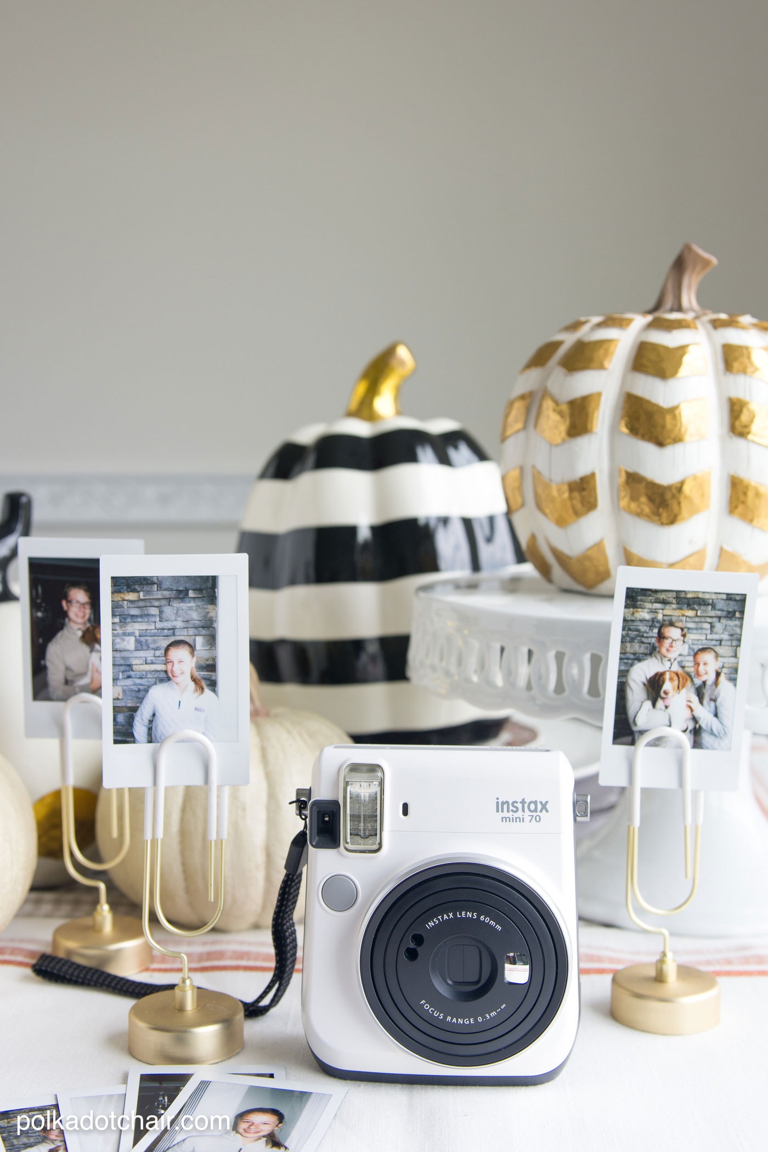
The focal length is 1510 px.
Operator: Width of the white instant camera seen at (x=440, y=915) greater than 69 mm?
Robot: yes
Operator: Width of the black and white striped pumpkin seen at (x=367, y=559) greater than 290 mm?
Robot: no
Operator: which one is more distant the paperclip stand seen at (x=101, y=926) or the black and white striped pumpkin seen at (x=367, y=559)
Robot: the black and white striped pumpkin
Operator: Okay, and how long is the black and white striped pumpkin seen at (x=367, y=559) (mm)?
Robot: 210 mm
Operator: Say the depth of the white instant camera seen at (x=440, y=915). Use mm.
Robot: 520 mm
